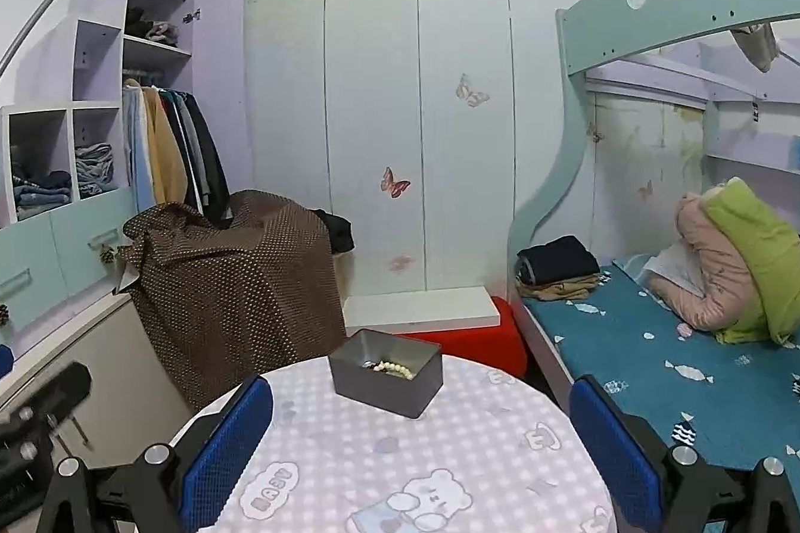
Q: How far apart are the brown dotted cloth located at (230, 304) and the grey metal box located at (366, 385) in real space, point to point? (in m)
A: Around 0.548 meters.
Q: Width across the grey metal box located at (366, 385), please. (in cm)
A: About 16.4 centimeters, judging by the image.
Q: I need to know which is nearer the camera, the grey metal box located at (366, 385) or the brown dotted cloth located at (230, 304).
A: The grey metal box is nearer the lens.
